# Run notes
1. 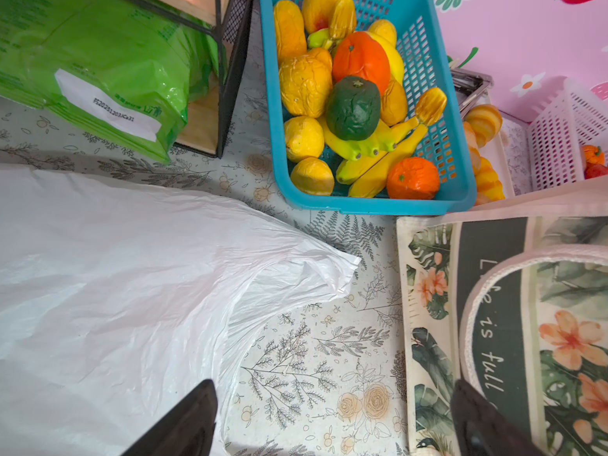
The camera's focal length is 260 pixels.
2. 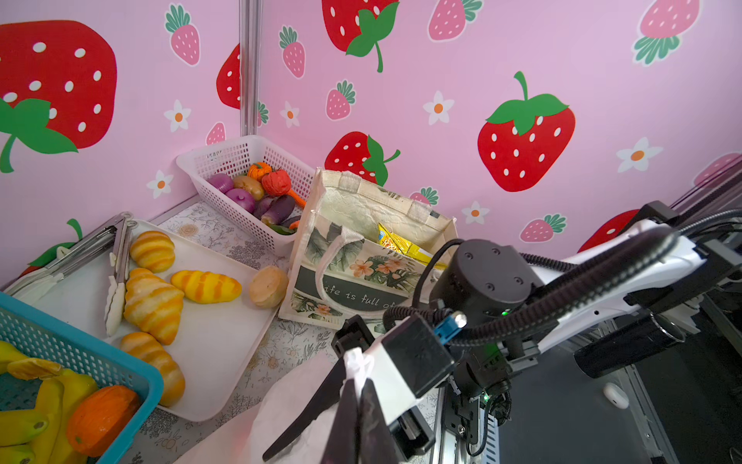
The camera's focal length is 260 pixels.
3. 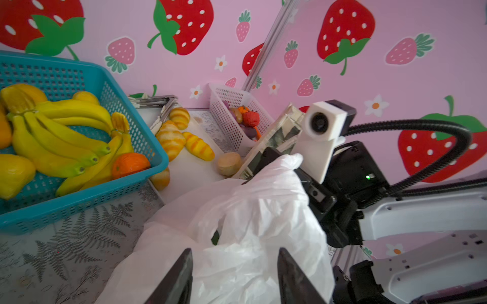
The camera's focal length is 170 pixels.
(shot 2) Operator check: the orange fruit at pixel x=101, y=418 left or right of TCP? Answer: Left.
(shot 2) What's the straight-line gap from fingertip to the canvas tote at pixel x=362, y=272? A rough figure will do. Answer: About 0.35 m.
